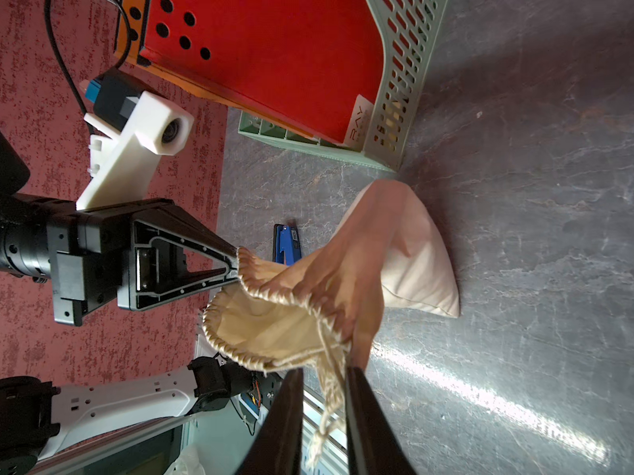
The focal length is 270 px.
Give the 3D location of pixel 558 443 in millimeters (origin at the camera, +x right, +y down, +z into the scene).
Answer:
(234, 185, 258)

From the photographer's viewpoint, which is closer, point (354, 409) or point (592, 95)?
point (354, 409)

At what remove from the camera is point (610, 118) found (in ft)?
0.786

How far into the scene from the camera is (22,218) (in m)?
0.179

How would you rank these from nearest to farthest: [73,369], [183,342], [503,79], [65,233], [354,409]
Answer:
[354,409] → [65,233] → [503,79] → [73,369] → [183,342]

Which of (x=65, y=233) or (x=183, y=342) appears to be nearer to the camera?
(x=65, y=233)

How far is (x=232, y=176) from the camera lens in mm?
730

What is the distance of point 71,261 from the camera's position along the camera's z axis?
155 mm

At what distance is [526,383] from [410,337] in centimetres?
12.7

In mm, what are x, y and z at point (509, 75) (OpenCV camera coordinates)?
(218, -171, 295)

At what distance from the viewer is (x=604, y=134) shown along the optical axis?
242 millimetres

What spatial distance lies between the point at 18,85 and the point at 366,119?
68.8 cm

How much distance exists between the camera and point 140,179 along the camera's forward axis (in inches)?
7.89

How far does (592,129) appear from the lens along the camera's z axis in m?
0.247

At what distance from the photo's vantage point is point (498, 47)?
30.3cm

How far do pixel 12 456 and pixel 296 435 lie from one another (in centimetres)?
42.9

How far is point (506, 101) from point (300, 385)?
0.357 metres
